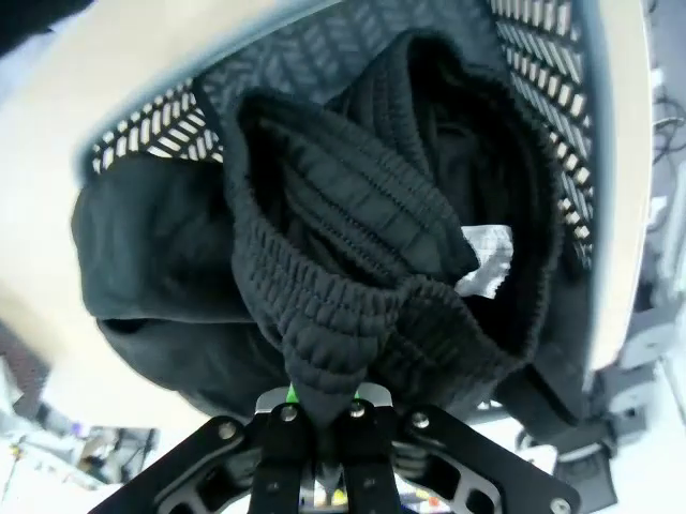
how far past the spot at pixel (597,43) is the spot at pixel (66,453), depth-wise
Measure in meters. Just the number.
1.940
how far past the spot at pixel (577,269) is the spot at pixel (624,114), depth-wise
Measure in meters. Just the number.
0.037
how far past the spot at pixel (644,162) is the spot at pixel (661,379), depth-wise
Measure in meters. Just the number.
1.324
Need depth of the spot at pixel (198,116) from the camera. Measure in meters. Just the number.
0.243
